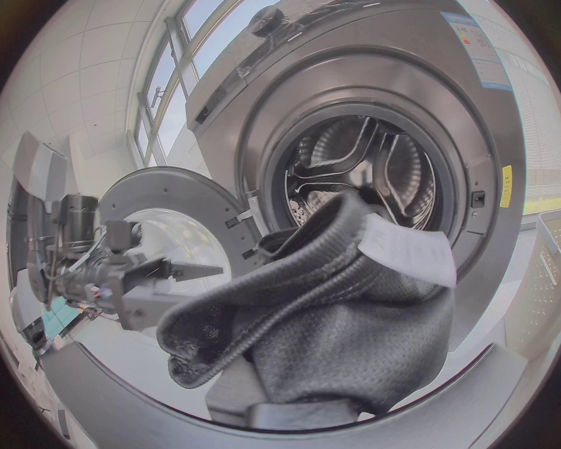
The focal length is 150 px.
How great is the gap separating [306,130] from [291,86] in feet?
0.226

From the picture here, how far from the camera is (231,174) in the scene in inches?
12.30

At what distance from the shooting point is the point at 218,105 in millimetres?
234

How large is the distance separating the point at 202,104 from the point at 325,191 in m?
0.444

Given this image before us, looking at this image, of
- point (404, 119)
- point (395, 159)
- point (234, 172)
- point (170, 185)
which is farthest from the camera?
point (395, 159)

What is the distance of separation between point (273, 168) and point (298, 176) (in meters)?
0.326

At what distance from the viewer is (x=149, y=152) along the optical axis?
211.4 centimetres

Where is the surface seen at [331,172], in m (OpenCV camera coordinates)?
(0.167, -0.172, 0.472)

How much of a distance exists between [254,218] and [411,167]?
0.455 metres

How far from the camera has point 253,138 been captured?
24.3 centimetres

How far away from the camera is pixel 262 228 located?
33.9 cm

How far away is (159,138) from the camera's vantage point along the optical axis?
175.9 cm

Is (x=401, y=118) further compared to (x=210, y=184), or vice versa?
(x=210, y=184)

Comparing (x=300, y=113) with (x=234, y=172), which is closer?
(x=300, y=113)

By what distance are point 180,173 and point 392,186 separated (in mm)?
541

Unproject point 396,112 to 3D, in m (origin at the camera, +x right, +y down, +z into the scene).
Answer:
(0.132, -0.128, 0.122)

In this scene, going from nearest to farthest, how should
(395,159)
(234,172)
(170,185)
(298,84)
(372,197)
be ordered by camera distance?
(298,84) → (170,185) → (234,172) → (395,159) → (372,197)

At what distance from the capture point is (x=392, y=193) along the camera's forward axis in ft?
1.281

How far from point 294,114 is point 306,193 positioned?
386 mm

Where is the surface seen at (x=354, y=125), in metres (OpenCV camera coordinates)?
(0.224, -0.301, 0.385)

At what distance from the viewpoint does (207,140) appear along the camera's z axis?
0.298 metres

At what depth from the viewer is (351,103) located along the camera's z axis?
0.475 feet

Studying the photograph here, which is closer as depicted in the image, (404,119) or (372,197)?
(404,119)
